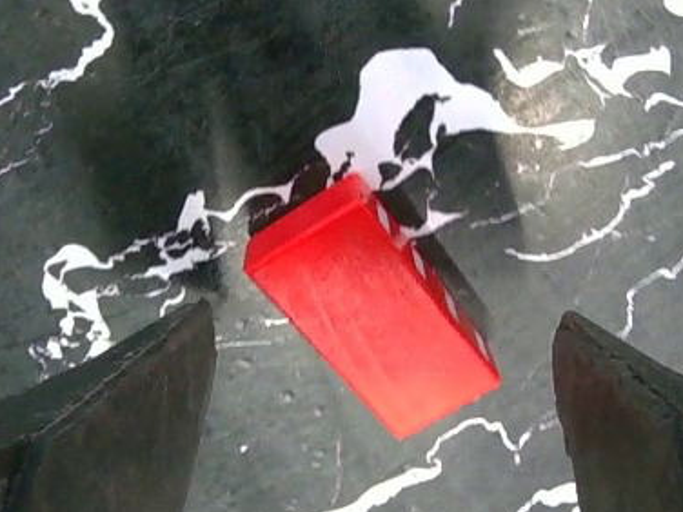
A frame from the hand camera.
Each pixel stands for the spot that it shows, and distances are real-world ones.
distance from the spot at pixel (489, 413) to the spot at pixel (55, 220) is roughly 11cm
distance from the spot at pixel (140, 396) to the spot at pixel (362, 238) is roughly 5cm
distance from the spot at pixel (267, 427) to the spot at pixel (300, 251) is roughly 6cm
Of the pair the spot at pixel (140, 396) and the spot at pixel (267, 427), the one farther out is the spot at pixel (267, 427).
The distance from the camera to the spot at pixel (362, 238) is 14cm.
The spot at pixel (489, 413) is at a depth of 18cm.
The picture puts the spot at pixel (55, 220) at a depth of 15cm.
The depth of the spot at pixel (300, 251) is 14cm.
